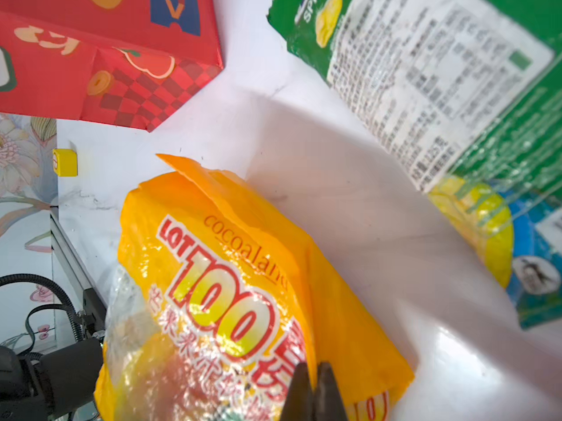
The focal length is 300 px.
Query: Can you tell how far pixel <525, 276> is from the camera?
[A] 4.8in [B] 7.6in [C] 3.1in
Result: C
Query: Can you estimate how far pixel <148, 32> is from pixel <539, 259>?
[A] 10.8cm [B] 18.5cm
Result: B
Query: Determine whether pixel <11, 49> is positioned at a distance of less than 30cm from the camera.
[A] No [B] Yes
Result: B
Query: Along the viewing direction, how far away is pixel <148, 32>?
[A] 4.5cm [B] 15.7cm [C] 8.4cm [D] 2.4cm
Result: B
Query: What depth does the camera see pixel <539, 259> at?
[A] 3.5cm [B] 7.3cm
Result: B
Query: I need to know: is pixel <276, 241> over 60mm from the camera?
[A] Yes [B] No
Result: A
